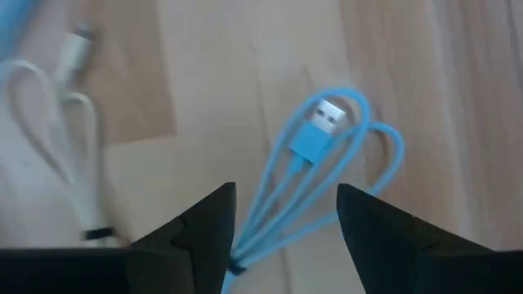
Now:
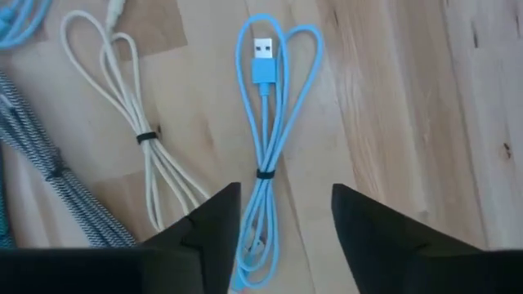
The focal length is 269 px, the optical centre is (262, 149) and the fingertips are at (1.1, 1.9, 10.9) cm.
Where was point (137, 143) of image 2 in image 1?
[83, 237]
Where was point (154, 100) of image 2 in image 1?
[117, 197]
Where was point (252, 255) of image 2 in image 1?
out of view
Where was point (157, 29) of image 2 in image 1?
[134, 112]
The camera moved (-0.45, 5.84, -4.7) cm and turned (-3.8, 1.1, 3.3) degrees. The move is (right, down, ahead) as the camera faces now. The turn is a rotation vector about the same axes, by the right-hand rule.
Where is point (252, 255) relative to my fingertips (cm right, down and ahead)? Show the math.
Match in image 1: out of view, so can't triangulate
Depth ≈ 18.4 cm
Right of the camera = (x - centre x) · depth / focal length = (252 - 262) · 18.4 / 269 = -0.7 cm
Down from the camera = (y - centre y) · depth / focal length = (255 - 149) · 18.4 / 269 = 7.3 cm
From the fingertips = (right, down, depth) - fingertips = (-0.7, 7.3, 18.4) - (1.1, 1.9, 10.9) = (-1.8, 5.4, 7.5) cm
Between the fingers? no
